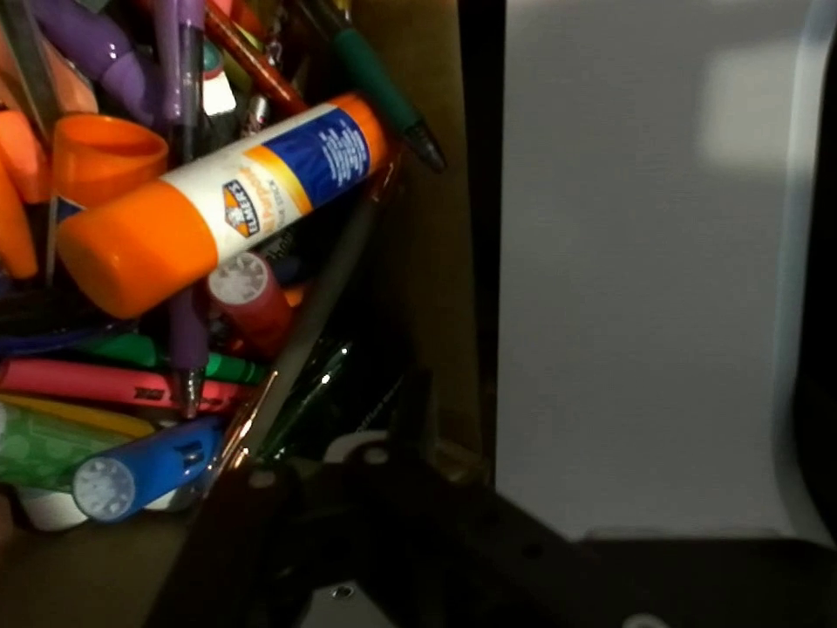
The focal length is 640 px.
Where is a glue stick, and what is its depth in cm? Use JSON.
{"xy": [143, 245], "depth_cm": 15.2}
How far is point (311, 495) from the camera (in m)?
0.11
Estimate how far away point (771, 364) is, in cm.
14.7
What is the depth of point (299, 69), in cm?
22.6
